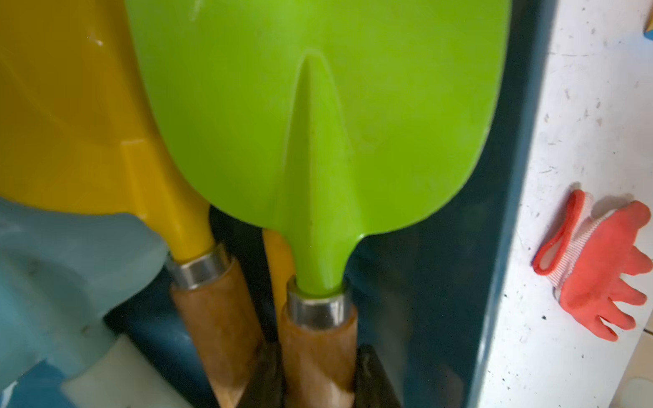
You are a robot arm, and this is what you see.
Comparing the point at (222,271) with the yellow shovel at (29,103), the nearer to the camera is the yellow shovel at (29,103).
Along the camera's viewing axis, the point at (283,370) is 8.1 centimeters out.
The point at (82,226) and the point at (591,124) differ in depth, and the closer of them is the point at (82,226).
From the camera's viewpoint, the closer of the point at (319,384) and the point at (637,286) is the point at (319,384).
